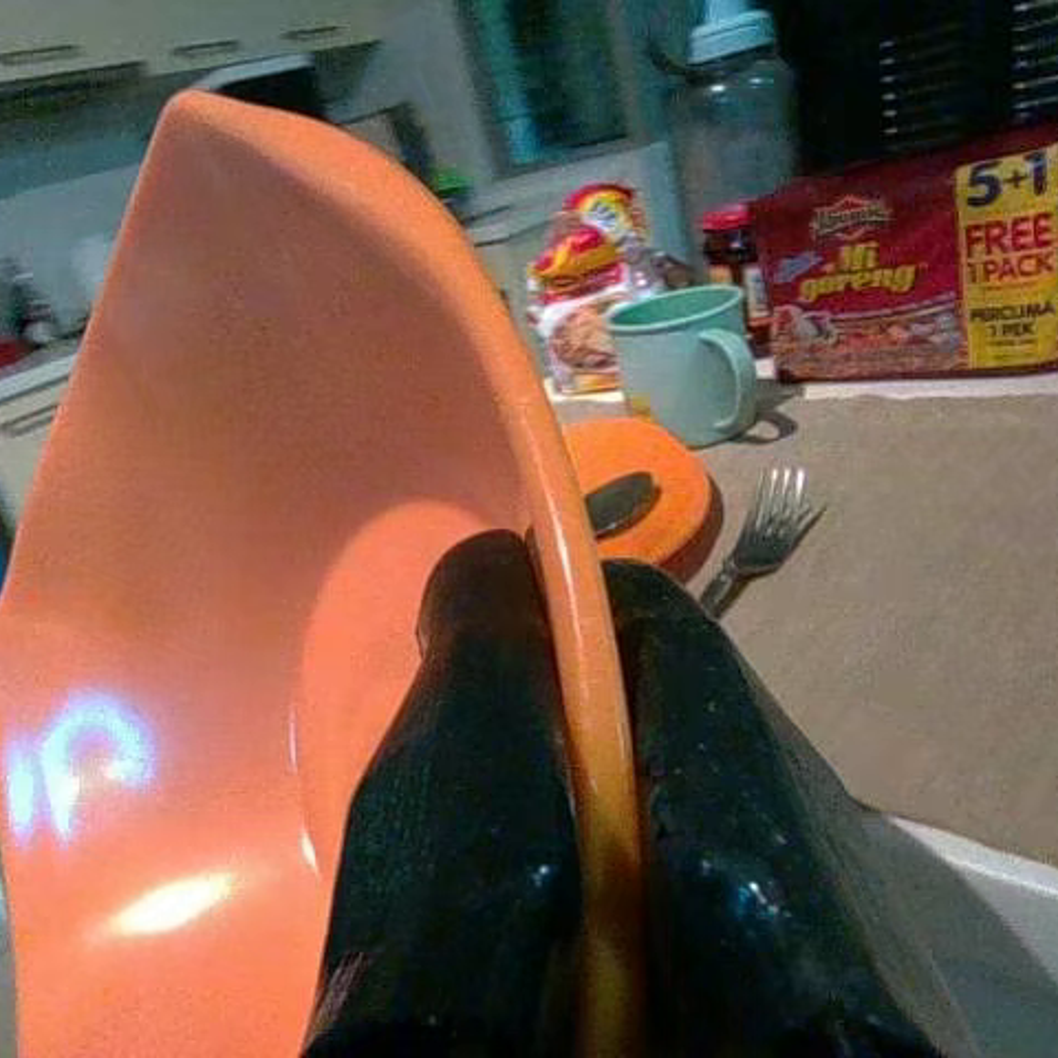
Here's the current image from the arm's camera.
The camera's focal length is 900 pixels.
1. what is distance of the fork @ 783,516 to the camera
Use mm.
427 millimetres
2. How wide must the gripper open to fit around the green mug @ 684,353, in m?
0.075 metres
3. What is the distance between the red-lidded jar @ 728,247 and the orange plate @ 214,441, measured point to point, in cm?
53.9 centimetres
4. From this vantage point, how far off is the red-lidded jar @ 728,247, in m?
0.638 metres
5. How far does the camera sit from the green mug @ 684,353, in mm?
505 millimetres
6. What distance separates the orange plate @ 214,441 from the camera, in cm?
18.2 centimetres
